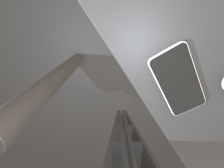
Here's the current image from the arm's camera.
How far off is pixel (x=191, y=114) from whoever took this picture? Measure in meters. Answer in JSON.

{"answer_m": 0.261}

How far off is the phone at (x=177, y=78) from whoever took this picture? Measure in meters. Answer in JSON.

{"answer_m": 0.215}

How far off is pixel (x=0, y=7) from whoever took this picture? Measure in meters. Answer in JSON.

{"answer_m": 0.875}

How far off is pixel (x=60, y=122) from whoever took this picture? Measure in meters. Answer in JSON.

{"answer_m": 1.345}

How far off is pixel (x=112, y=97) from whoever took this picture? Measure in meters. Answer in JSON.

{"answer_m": 1.208}

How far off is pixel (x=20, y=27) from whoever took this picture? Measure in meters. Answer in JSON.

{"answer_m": 0.934}

